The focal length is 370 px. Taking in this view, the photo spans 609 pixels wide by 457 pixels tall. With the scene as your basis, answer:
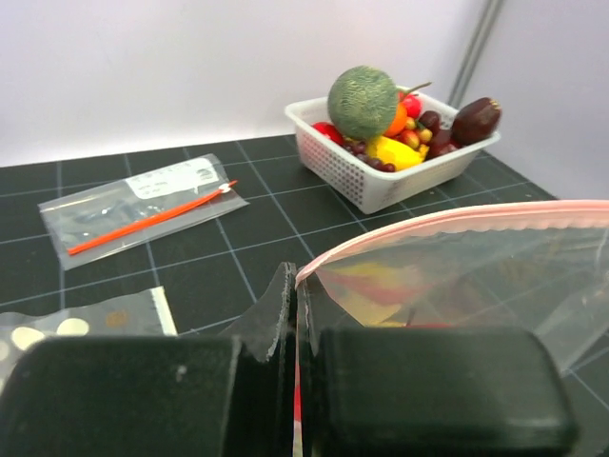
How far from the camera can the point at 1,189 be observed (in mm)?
548

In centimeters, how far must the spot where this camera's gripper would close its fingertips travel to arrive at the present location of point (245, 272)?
35.2

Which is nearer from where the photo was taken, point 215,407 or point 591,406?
point 215,407

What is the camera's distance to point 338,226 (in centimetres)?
59.1

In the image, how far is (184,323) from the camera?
0.42 meters

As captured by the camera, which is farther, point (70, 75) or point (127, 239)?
point (70, 75)

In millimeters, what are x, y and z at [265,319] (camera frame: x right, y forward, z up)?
(-10, 92, -22)

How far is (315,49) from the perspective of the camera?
73.5 cm

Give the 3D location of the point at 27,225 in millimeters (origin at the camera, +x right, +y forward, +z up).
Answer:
(-379, 503, 7)

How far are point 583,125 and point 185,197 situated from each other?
2.502 feet

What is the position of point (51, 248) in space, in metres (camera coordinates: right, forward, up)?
(-0.327, 0.476, -0.024)

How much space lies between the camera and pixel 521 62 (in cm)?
80.7

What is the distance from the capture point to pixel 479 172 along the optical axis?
786 mm

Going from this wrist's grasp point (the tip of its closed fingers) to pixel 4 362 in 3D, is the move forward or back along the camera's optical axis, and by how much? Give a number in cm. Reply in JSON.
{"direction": "forward", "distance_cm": 20.4}

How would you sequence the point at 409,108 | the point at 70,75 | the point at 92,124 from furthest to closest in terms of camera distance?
the point at 409,108, the point at 92,124, the point at 70,75

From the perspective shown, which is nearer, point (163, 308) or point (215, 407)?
point (215, 407)

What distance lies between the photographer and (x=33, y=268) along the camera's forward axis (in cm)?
45.0

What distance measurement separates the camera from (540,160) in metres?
0.81

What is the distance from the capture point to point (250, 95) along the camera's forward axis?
2.404ft

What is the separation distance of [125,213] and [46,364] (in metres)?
0.55

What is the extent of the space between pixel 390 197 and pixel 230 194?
260mm

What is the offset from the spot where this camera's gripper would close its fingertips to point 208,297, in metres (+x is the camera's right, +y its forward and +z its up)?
(-0.114, 0.305, -0.063)

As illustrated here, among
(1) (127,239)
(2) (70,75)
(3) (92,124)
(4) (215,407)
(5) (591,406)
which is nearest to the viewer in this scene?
(4) (215,407)

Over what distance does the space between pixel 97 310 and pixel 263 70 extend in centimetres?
51.7

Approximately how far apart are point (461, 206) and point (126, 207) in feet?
1.85

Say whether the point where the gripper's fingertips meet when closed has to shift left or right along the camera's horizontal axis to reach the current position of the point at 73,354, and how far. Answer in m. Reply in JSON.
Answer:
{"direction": "left", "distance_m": 0.017}

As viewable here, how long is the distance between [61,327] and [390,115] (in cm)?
53.6
